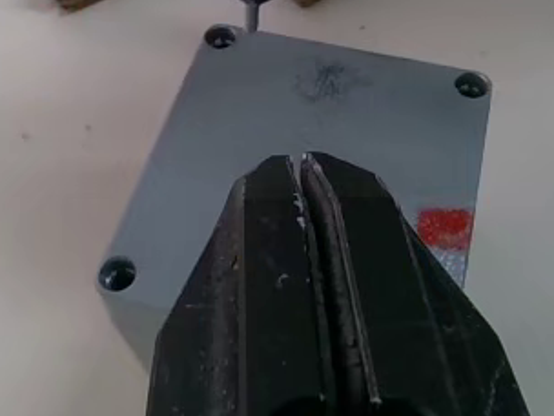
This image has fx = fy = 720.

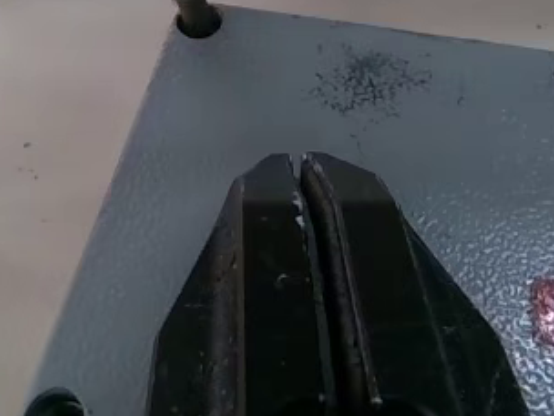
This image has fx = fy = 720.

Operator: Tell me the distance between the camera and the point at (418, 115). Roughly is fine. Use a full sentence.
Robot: The distance from the camera to the point at (418, 115) is 11 centimeters.
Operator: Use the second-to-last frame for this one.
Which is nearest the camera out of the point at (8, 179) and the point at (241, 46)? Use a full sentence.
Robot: Comparing the point at (8, 179) with the point at (241, 46), the nearer to the camera is the point at (241, 46).
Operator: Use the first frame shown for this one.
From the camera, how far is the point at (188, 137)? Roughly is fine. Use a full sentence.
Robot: The distance from the camera to the point at (188, 137) comes out to 16 centimeters.
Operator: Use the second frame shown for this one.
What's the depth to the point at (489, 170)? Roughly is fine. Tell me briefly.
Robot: The point at (489, 170) sits 11 centimeters from the camera.
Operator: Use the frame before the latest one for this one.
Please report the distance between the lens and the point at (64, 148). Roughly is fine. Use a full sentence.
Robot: Seen from the camera, the point at (64, 148) lies at a depth of 24 centimeters.
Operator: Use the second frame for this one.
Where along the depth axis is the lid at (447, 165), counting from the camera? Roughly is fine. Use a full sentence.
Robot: In camera coordinates, the lid at (447, 165) has a depth of 11 centimeters.
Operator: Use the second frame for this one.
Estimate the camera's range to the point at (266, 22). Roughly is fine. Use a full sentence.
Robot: Along the camera's viewing axis, the point at (266, 22) is 12 centimeters out.
